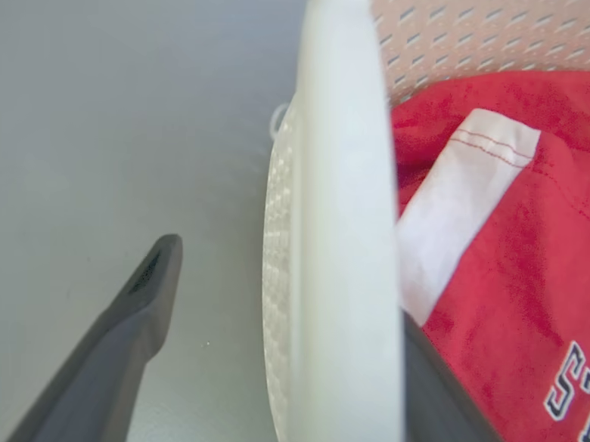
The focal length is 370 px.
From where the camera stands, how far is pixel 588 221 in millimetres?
139

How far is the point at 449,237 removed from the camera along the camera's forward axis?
0.13 m

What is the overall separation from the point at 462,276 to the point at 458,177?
3.5 cm

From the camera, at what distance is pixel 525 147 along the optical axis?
5.36 inches

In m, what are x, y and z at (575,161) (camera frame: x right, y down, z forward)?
(0.098, -0.021, 0.142)

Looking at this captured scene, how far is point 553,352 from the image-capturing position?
4.92 inches

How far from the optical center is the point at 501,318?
0.13 metres

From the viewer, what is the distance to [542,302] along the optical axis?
127mm

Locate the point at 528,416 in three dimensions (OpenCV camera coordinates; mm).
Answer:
(71, 60, 120)

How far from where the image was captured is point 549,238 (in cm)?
13.0

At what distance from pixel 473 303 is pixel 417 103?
7.8cm

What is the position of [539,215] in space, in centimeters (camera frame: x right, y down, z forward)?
(8.0, -0.2, 13.1)

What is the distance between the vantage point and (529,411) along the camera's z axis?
0.12m

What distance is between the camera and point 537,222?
13.1 centimetres
